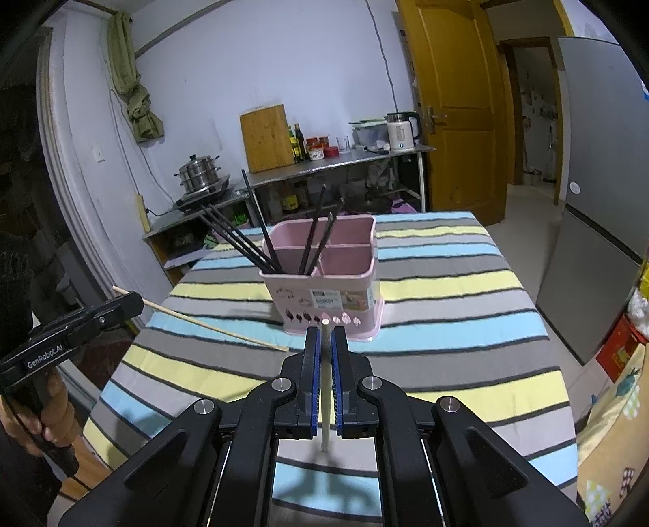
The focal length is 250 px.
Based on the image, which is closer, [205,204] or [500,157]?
[205,204]

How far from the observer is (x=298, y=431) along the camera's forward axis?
0.064 metres

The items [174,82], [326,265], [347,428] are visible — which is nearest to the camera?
[347,428]

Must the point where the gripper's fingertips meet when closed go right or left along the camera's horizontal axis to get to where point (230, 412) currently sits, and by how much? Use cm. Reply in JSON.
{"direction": "left", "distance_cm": 3.0}

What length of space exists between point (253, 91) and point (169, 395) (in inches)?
68.77

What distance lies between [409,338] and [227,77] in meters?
1.835

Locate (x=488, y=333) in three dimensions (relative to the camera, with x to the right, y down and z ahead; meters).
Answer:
(0.219, 0.081, 0.269)

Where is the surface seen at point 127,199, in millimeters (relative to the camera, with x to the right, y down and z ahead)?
(-1158, -430, 1097)

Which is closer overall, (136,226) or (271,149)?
(136,226)

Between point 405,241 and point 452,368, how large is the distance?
0.311 meters

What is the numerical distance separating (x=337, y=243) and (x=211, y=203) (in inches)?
45.71

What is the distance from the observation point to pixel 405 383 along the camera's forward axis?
0.850ft

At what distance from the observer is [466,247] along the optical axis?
1.411 feet

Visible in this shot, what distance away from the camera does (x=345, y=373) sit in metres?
0.084

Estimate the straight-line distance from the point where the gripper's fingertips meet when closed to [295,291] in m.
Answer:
0.188

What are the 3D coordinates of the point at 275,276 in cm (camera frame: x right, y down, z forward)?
(-5.9, 0.6, 30.7)

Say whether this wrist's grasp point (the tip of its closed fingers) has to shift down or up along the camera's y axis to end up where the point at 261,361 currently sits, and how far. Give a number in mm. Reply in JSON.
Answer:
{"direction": "down", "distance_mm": 91}

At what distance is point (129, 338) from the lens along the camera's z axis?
50.58 inches

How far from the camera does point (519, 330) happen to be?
0.250 meters

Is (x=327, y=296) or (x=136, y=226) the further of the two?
(x=136, y=226)

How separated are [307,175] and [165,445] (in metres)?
1.683

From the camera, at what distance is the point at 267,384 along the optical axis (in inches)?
2.97

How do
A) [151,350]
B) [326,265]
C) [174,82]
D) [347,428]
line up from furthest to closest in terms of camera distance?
[174,82] > [151,350] > [326,265] > [347,428]

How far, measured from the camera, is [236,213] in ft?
4.416

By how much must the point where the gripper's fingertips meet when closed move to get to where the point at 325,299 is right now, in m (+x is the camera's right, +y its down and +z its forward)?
(0.002, -0.003, 0.176)

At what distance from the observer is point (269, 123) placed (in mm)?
1407

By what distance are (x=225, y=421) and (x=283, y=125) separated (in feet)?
5.584
